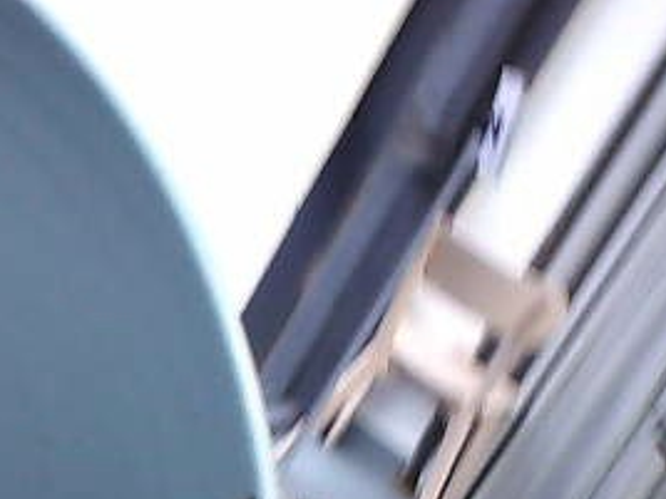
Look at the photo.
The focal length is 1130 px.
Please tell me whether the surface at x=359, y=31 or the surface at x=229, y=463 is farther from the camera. surface at x=359, y=31
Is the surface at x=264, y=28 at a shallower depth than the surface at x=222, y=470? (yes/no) No
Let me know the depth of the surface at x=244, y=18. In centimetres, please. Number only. 123.7
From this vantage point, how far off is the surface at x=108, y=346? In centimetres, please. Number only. 15.9
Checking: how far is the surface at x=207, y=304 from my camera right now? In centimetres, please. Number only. 14.7
